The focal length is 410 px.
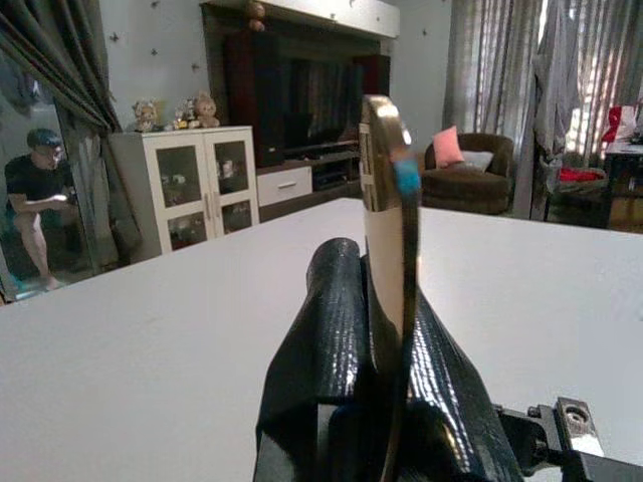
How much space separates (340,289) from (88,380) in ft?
1.41

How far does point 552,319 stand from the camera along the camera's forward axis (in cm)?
48.5

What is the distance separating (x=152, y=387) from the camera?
0.40m

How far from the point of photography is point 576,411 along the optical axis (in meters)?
0.17

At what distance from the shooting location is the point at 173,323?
51.4cm

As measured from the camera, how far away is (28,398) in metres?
0.39

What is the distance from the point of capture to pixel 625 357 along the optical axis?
1.335 feet

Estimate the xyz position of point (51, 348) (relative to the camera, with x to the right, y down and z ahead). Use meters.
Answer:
(-0.310, 0.121, 0.466)

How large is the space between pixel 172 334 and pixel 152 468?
0.652 ft

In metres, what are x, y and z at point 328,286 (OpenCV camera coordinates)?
(0.001, 0.008, 0.077)

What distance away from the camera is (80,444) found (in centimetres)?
32.9

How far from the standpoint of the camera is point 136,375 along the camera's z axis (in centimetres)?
41.4

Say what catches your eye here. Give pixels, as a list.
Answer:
- gold spoon [388, 252]

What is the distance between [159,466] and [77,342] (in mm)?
241

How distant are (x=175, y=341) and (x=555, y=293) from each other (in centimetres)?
49.6
